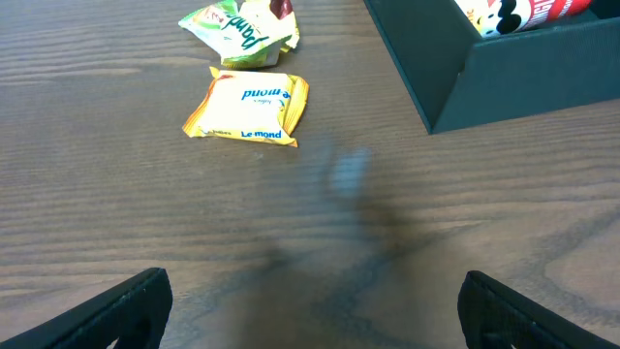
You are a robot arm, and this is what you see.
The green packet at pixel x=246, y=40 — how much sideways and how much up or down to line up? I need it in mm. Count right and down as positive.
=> (-49, -59)
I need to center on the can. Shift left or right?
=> right
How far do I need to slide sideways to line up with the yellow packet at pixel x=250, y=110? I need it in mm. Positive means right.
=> -42
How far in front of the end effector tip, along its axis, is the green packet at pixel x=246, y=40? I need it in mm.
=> 186
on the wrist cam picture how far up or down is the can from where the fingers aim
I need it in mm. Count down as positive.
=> -75
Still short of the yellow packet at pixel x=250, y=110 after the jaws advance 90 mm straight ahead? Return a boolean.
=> True
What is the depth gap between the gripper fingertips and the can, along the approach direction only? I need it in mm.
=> 177
